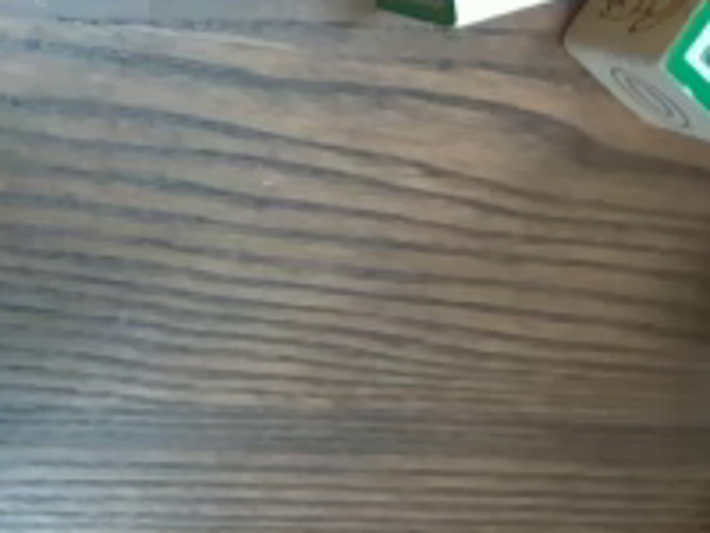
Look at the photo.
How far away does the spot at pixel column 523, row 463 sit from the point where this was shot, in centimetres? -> 26.9 cm
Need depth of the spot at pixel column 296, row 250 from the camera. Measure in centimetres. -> 22.8 cm
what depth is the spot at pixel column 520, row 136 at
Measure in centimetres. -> 24.2 cm
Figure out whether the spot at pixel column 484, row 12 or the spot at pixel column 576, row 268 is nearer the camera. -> The spot at pixel column 484, row 12
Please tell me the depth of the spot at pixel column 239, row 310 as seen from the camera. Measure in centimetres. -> 22.7 cm
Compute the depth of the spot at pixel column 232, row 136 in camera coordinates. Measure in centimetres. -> 21.6 cm
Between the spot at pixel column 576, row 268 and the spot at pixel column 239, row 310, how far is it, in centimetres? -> 7.6 cm
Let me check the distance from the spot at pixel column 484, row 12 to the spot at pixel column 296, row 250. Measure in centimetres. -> 6.0 cm
